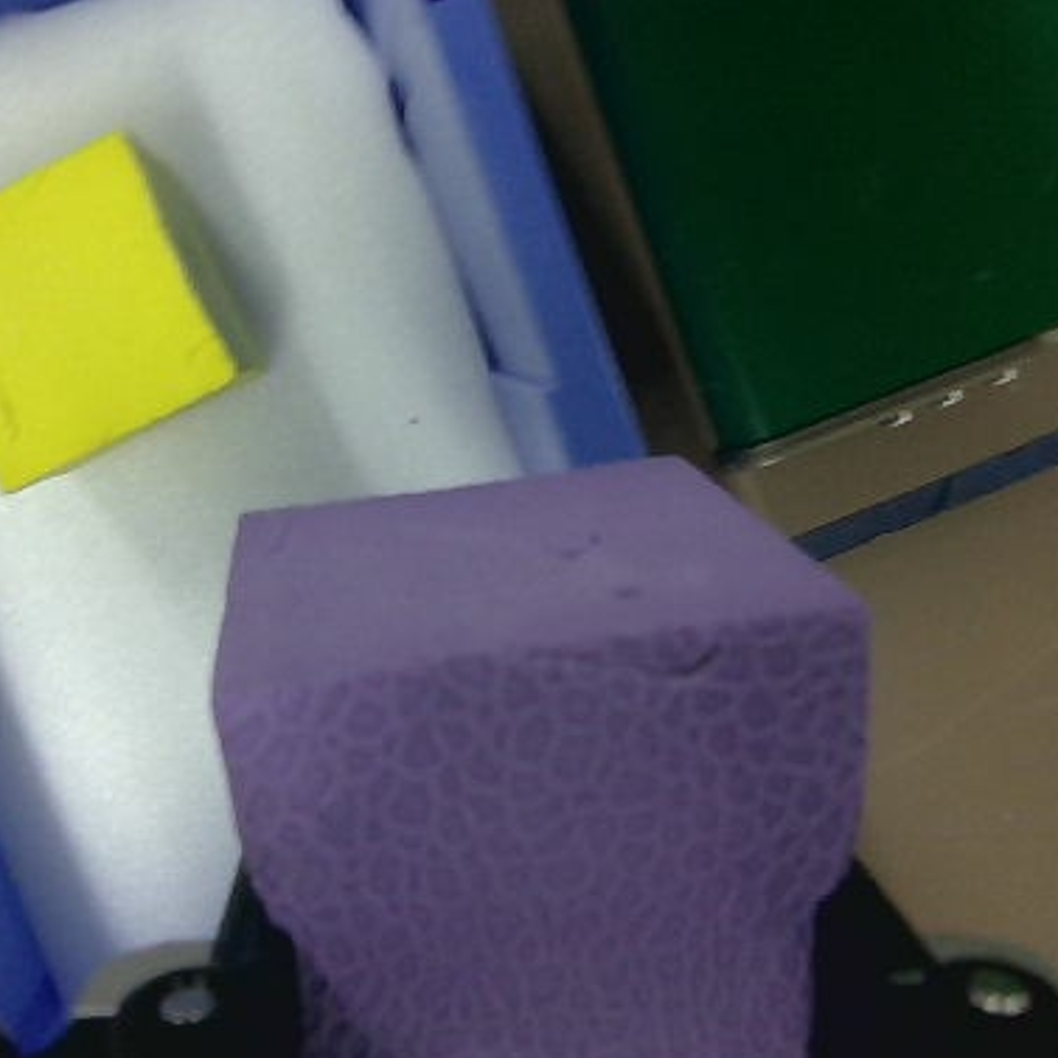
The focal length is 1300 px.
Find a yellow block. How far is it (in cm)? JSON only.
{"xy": [54, 301], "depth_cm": 28.8}
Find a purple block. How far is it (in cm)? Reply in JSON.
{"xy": [543, 722], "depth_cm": 11.4}
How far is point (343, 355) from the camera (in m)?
0.35
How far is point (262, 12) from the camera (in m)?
0.34
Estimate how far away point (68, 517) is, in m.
0.35
